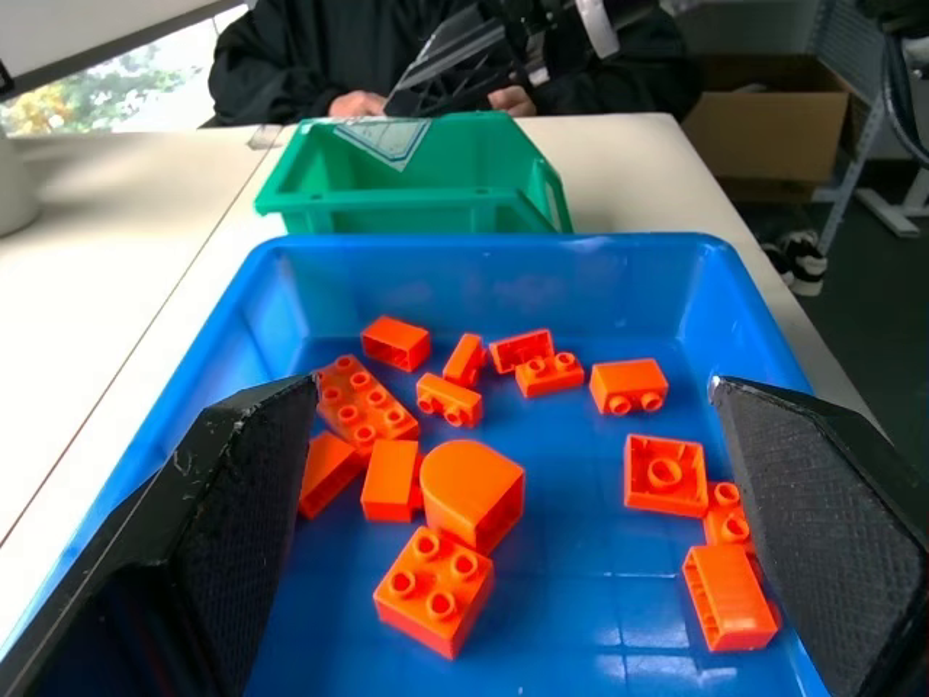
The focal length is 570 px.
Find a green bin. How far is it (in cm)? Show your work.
Pixel: (363, 167)
Edge pixels: (270, 176), (554, 171)
Size in the image = √((554 − 270)² + (176 − 171)²) = 284 px
Physical size ≈ 17.6 cm
Distance from the camera = focal length × physical size / size in the image = 570 × 17.6 / 284 = 35.3 cm
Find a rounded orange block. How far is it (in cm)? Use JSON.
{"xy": [472, 487], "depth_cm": 20.6}
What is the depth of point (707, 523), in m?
0.216
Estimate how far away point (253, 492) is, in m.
0.070
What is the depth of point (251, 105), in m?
0.776
